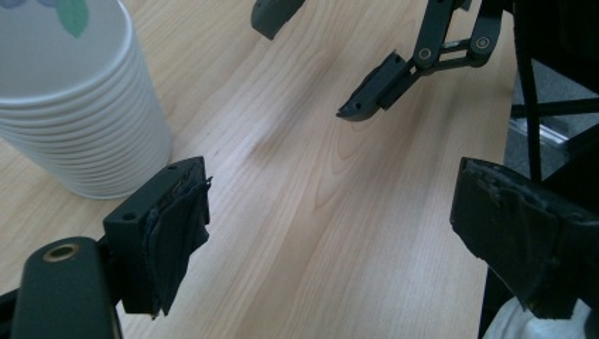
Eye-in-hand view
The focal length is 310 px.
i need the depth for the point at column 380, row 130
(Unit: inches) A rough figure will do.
10
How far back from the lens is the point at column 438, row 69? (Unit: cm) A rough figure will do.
14
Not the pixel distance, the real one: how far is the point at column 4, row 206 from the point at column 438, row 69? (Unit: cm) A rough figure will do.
25
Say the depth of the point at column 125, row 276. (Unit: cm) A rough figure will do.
7
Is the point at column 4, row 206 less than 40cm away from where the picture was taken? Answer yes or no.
Yes.
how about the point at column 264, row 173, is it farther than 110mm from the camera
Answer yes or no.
Yes.
